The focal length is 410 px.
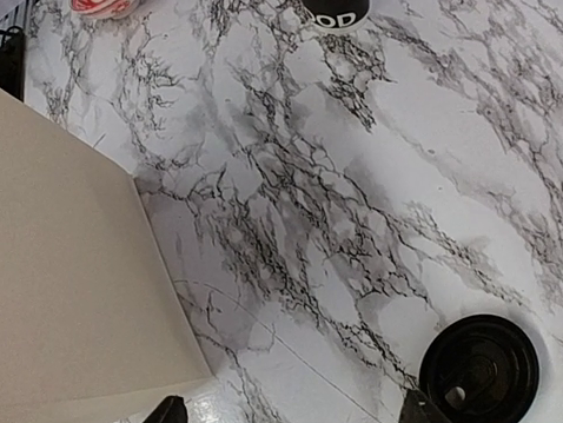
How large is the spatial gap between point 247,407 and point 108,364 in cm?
13.5

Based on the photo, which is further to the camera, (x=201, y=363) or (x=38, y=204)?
(x=201, y=363)

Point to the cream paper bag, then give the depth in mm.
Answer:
(17,273), 171 mm

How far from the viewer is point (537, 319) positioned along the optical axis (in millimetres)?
261

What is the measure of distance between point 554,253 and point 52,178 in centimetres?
37.6

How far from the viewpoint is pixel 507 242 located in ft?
0.936

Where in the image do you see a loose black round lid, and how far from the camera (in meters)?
[479,376], 0.255 meters

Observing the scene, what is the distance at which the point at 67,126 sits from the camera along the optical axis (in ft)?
1.456

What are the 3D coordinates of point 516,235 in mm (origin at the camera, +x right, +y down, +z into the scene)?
(186, 19, 285)

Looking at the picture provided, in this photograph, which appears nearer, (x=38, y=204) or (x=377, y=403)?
(x=38, y=204)

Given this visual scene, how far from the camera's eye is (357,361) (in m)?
0.288

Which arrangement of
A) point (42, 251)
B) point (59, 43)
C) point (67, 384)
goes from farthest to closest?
point (59, 43)
point (42, 251)
point (67, 384)

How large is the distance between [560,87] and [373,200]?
8.56 inches

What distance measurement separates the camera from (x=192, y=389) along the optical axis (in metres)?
0.300

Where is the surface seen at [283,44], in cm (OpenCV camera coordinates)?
(0.1, -17.3, 39.7)

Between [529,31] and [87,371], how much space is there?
469 millimetres

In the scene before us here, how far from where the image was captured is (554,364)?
24.7cm

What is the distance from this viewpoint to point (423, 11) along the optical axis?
0.370 metres

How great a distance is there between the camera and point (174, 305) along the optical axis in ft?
1.063
